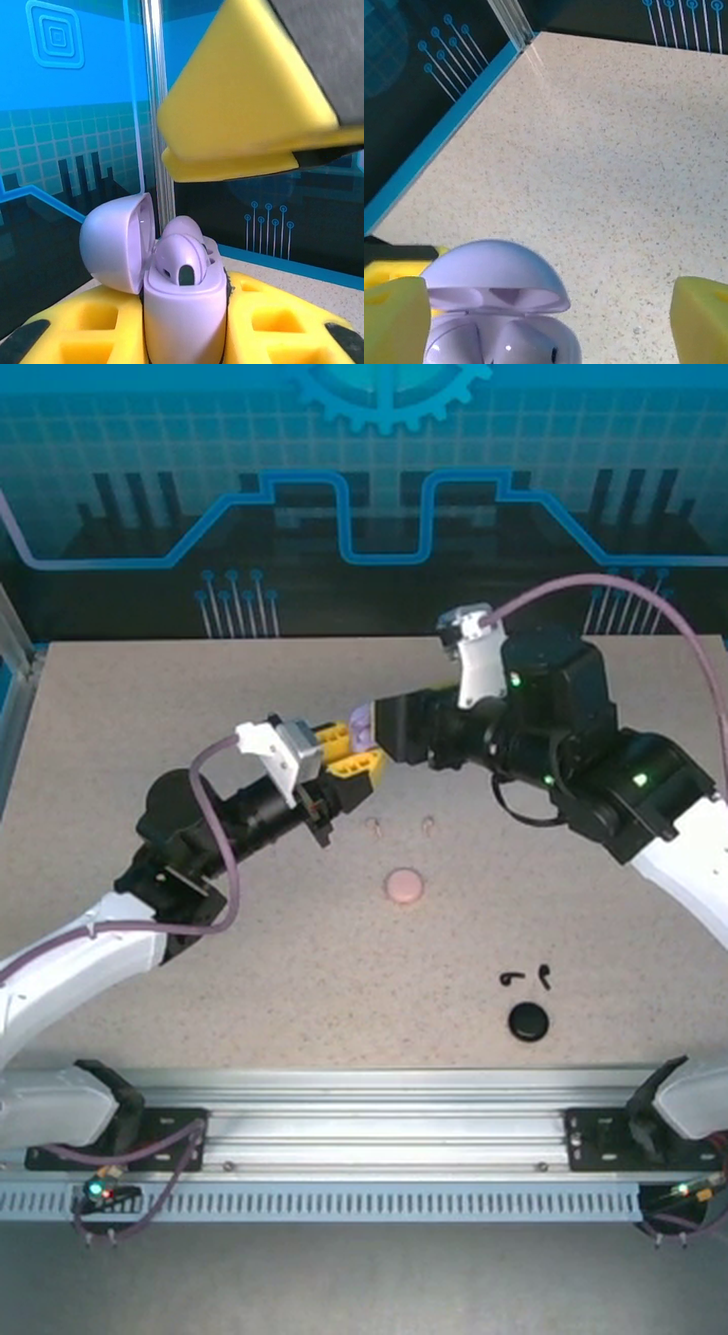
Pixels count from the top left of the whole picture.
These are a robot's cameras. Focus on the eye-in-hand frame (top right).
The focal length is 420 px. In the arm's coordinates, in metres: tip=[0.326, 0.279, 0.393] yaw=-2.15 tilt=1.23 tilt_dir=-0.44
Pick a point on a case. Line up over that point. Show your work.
Case: at (494, 326)
Spot straight below the gripper: (588, 336)
Offset right in the picture ≈ -0.025 m
Offset up in the picture ≈ 0.003 m
Picture right, in the arm's axes = (cos(yaw), sin(yaw)) = (cos(-2.15), sin(-2.15)) = (-0.547, -0.837)
Picture up, in the arm's axes = (-sin(yaw), cos(yaw)) = (0.837, -0.547)
Move = offset right · picture right + offset up · picture up = -0.025 · (-0.547, -0.837) + 0.003 · (0.837, -0.547) = (0.016, 0.019) m
New position = tip + move = (0.326, 0.279) + (0.016, 0.019) = (0.342, 0.298) m
Length of the move = √(0.016² + 0.019²) = 0.025 m
Lined up before the move (within 0.02 m)? 0.025 ≥ 0.02, so no
